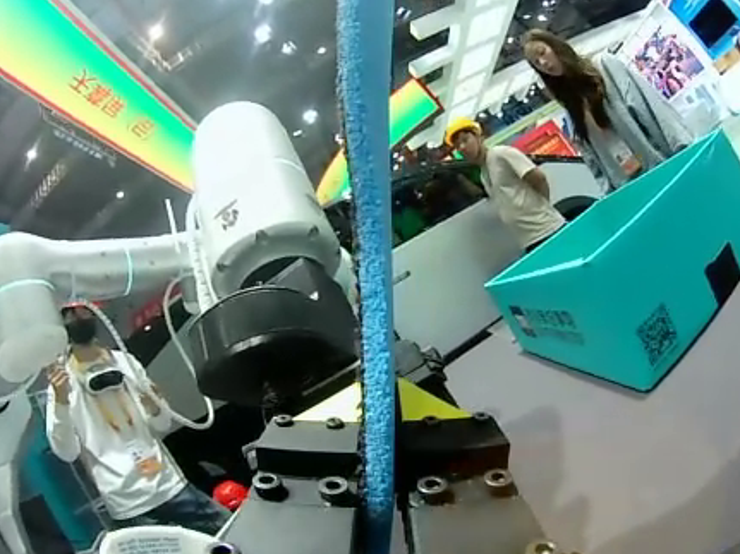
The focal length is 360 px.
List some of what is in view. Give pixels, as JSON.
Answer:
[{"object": "insole", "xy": [371, 201]}]

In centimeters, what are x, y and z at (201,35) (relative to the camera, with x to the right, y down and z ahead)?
(-269.0, -371.2, 432.4)

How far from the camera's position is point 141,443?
3.393ft

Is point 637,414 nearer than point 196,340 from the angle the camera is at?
No

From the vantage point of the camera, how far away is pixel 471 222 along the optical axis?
255.9 centimetres

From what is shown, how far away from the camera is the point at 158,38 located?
399.0cm

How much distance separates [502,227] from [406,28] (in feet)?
17.77

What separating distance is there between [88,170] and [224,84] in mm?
2758

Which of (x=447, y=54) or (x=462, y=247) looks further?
(x=447, y=54)

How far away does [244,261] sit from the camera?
0.22 metres

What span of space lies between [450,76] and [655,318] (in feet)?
26.42

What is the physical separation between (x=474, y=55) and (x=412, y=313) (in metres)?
6.81

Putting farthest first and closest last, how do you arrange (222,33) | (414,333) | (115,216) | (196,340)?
(115,216), (222,33), (414,333), (196,340)

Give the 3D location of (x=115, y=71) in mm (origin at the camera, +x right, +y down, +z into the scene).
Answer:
(-3898, -3000, 3841)

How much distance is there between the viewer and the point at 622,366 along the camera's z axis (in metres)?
0.27

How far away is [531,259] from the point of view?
0.61 metres

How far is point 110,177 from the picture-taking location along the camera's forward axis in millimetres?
4818

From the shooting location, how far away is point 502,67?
6.90m
